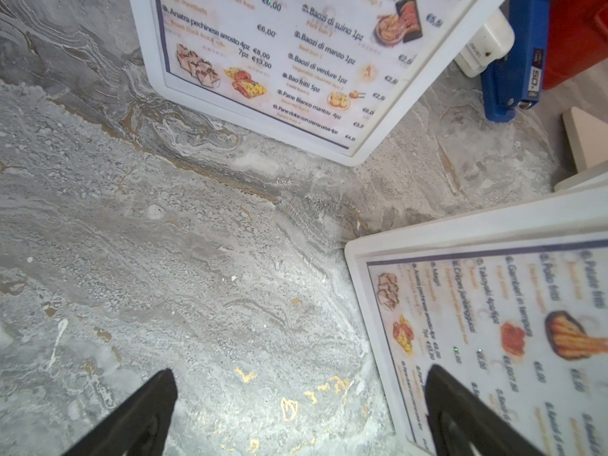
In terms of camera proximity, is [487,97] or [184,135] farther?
[487,97]

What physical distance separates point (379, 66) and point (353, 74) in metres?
0.014

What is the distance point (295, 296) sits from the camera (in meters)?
0.199

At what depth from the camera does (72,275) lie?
0.527 ft

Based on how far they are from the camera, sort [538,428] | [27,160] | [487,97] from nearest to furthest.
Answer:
1. [538,428]
2. [27,160]
3. [487,97]

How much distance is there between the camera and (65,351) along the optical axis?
155 millimetres

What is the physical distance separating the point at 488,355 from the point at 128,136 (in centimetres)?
25.9

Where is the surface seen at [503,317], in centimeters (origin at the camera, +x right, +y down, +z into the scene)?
(10.1, 4.3, 13.2)

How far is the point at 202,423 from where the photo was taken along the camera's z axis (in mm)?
173

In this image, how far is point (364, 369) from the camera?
20.9 centimetres

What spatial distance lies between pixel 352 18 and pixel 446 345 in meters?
0.180

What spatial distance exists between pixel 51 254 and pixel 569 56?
0.466m

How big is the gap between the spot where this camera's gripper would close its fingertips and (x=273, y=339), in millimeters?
103

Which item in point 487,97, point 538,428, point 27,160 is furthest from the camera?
point 487,97

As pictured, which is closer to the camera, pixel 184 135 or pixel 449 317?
pixel 449 317

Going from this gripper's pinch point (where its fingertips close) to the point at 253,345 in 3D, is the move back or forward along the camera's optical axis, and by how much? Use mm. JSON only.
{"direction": "forward", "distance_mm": 93}

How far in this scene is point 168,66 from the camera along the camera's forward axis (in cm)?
16.3

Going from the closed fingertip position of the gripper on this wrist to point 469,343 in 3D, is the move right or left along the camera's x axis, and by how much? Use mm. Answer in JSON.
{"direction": "right", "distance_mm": 97}

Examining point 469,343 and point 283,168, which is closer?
point 469,343

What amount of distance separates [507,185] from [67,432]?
40.9 cm

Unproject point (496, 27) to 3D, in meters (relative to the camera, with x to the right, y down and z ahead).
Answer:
(0.171, -0.167, 0.234)

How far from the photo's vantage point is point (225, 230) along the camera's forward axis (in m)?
0.189

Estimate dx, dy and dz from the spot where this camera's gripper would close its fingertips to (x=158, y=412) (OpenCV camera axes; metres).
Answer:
(-0.046, 0.005, -0.012)

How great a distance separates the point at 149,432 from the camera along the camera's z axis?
0.078 meters

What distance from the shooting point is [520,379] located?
12.9 cm

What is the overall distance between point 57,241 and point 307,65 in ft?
0.613

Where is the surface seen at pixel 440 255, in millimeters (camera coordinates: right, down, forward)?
(81, 15, 155)
